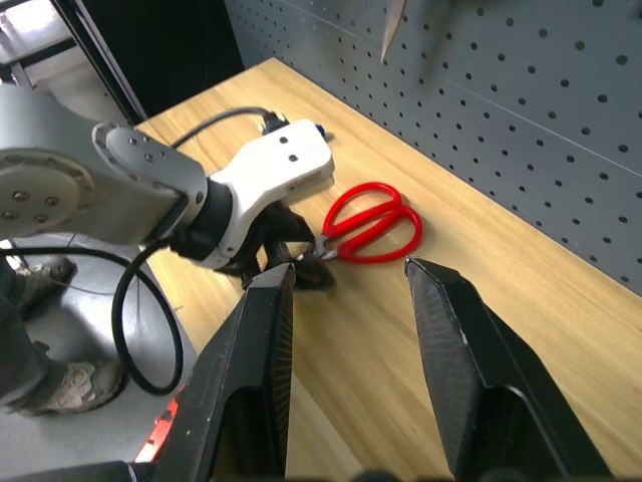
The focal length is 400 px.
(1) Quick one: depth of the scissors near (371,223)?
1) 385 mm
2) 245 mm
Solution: 1)
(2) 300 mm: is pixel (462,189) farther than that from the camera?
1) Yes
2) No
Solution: 1)
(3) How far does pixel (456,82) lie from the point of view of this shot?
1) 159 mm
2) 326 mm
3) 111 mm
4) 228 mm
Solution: 2)
